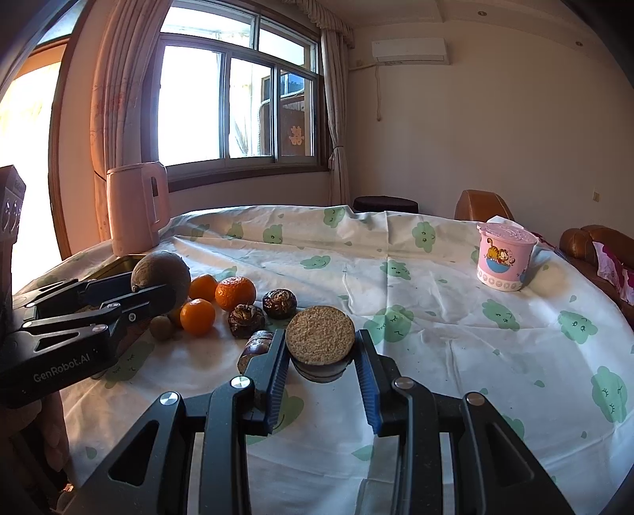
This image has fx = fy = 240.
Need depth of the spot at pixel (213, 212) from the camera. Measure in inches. It's 20.8 inches away.
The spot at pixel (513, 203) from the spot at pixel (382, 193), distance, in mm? Close to 1405 millimetres.
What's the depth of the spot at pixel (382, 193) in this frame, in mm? 2434 millimetres.
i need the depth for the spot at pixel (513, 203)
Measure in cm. Roughly 171.5 centimetres from the viewpoint.
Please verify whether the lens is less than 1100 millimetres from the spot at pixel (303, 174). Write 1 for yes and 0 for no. 0
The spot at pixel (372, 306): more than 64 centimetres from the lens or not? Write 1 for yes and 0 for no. 0
